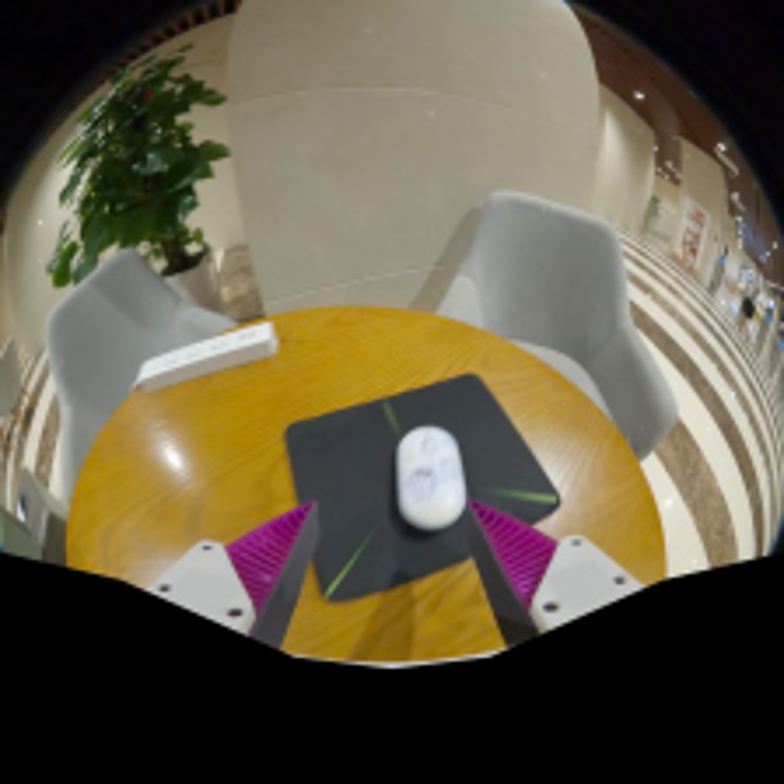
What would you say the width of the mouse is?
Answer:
Approximately 5.9 centimetres.
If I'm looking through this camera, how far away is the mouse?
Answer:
Roughly 25.6 centimetres.
